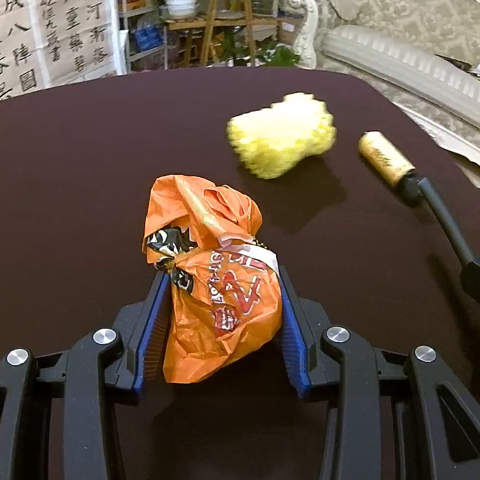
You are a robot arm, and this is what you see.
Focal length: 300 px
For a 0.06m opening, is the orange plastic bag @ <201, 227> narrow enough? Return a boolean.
True
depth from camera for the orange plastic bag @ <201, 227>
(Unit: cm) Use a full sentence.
From the lens, the orange plastic bag @ <201, 227> is about 10.7cm away.
